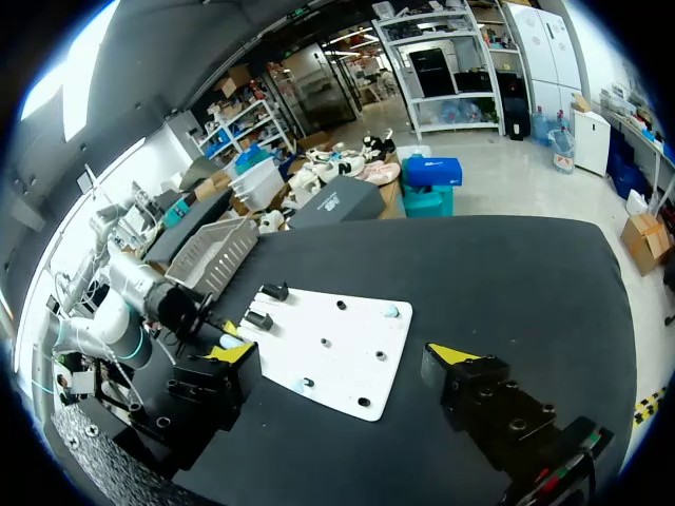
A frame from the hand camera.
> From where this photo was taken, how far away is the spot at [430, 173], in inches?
44.5
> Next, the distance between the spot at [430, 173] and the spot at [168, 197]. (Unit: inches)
167.1
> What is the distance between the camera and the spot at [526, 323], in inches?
7.8
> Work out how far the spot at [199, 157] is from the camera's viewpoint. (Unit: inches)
133.6
